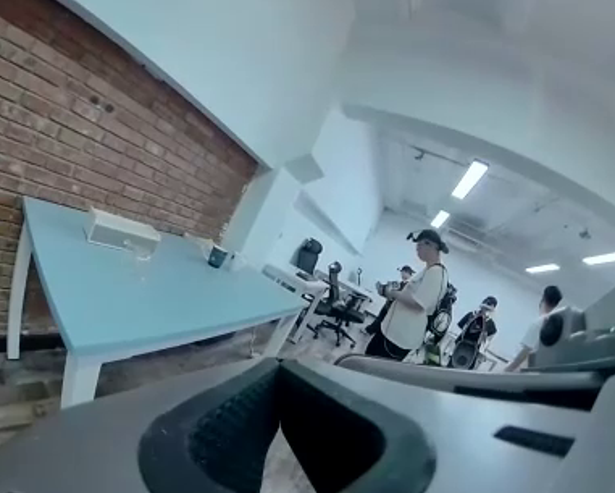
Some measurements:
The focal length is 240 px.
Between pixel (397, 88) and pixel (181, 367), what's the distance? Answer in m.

2.32

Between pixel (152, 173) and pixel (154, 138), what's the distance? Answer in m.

0.17

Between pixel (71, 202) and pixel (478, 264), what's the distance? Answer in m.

6.32

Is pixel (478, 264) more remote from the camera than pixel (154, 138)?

Yes.

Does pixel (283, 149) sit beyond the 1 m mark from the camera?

Yes.

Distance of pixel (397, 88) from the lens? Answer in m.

1.48

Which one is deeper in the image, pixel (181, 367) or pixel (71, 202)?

pixel (181, 367)

